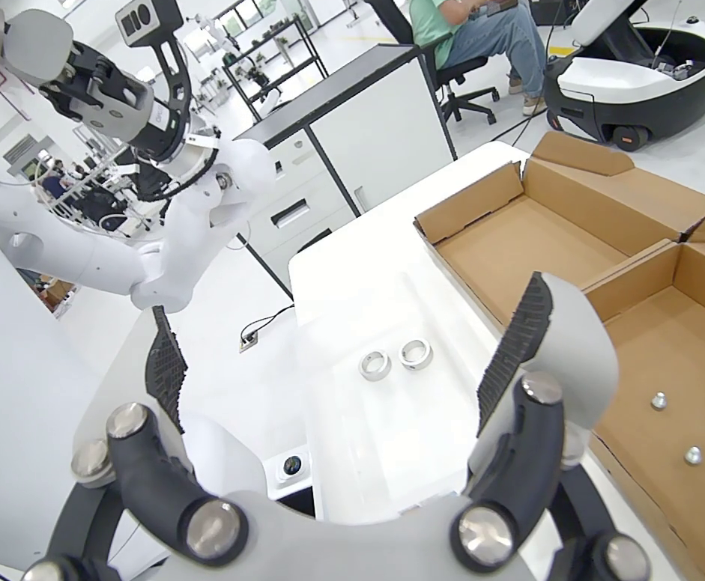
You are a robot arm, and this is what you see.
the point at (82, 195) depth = 4.0 metres
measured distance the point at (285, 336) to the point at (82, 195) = 3.8 metres
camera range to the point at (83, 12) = 4.6 metres
